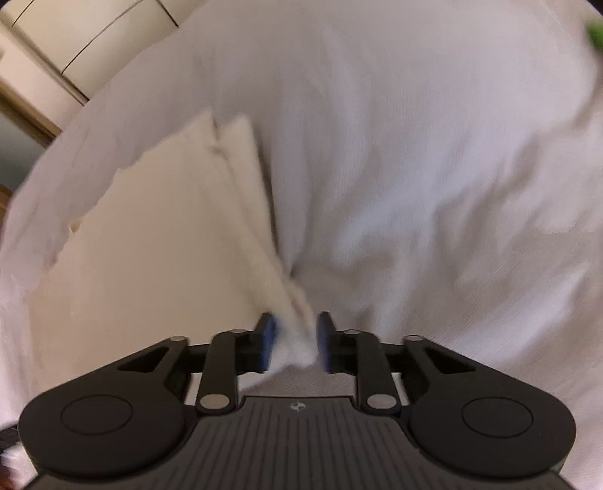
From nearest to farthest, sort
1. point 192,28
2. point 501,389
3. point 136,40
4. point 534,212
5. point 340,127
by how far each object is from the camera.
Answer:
1. point 501,389
2. point 534,212
3. point 340,127
4. point 192,28
5. point 136,40

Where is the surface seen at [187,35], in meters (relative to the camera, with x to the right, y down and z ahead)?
(-0.252, -0.477, 0.432)

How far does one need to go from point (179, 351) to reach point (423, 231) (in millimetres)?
135

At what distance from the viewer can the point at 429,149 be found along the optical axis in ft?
0.50

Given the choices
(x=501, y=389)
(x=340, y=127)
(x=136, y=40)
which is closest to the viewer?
(x=501, y=389)

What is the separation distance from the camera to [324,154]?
0.18 metres

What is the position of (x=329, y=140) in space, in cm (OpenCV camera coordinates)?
(1.7, -7.6, 17.5)

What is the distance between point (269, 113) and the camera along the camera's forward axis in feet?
0.64

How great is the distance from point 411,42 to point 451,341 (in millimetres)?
209

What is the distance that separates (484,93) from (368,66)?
86mm

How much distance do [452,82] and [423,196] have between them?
9.1cm

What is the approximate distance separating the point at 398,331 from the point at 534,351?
8.4cm

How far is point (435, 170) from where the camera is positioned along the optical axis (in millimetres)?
152

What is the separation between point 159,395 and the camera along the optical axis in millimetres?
55

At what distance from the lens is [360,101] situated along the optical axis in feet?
0.54

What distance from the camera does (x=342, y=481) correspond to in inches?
1.40

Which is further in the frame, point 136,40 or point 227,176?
point 136,40

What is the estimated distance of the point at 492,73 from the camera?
141 millimetres

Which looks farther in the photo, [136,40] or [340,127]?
[136,40]

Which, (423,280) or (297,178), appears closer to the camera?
(423,280)

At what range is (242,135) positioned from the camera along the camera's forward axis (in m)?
0.19

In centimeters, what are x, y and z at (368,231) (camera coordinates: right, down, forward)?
(3.7, -1.3, 15.9)

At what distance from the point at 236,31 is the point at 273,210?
256mm
